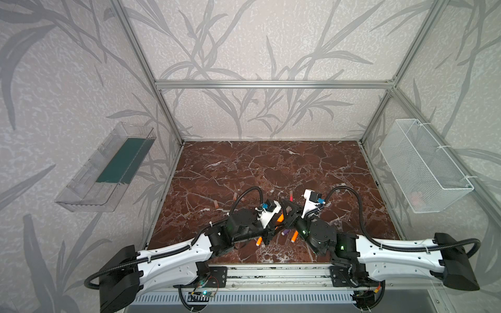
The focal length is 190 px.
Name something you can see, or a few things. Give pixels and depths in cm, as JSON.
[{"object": "aluminium frame post", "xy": [135, 40], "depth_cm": 80.0}, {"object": "horizontal aluminium crossbar", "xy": [157, 84], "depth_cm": 95.4}, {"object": "white wire mesh basket", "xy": [422, 184], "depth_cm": 79.3}]
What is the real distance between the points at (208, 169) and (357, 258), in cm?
83.3
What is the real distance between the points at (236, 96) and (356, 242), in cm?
86.8
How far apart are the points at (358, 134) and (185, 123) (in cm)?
110.2
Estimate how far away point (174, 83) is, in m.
0.959
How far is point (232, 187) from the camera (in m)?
1.018
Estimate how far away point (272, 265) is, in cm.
79.1
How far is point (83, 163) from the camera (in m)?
0.610
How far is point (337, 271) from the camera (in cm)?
76.1
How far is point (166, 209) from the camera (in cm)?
94.6
